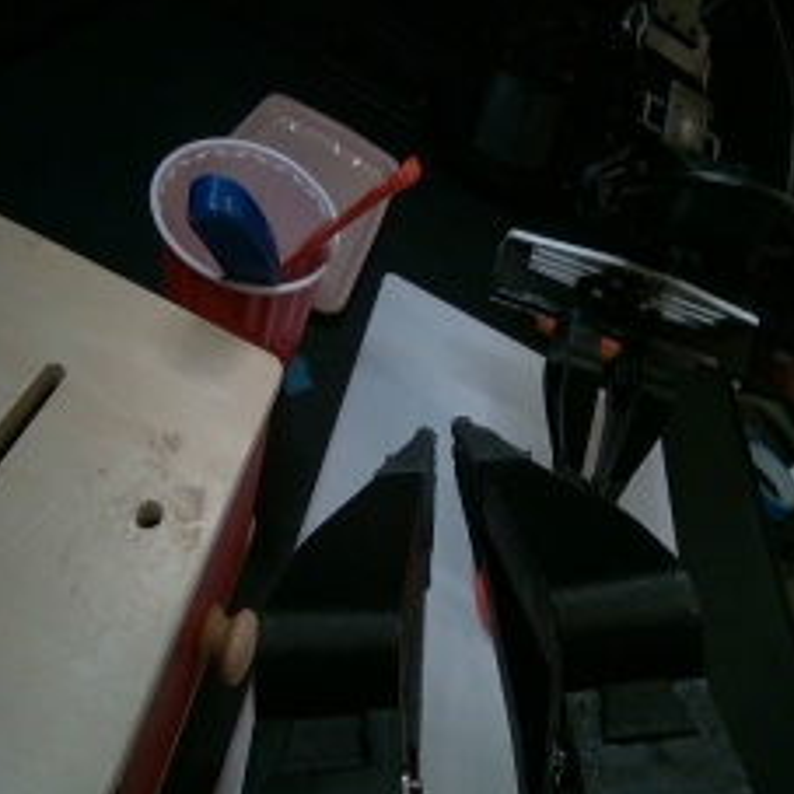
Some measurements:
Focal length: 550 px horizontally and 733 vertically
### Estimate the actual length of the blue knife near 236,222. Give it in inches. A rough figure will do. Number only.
2

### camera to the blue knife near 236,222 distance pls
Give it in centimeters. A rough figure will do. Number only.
21

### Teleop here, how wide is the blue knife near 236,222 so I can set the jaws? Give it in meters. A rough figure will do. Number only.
0.03

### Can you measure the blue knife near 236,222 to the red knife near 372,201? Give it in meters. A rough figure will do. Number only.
0.06

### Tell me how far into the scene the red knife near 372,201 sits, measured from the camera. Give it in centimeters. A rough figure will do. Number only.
25

